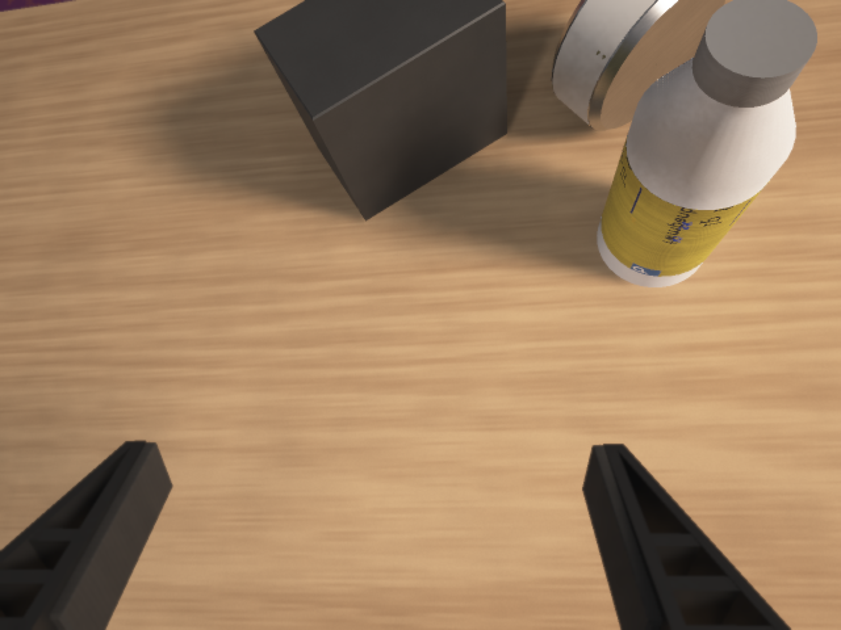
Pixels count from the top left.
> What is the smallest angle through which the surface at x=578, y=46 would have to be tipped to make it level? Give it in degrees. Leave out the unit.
59
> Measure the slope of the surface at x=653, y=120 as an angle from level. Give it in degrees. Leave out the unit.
62
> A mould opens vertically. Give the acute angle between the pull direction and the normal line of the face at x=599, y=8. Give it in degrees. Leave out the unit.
37
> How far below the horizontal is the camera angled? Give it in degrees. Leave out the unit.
70
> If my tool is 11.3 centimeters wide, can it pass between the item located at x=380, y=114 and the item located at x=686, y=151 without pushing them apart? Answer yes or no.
No.
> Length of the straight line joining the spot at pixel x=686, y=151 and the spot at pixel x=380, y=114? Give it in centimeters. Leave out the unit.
13.0
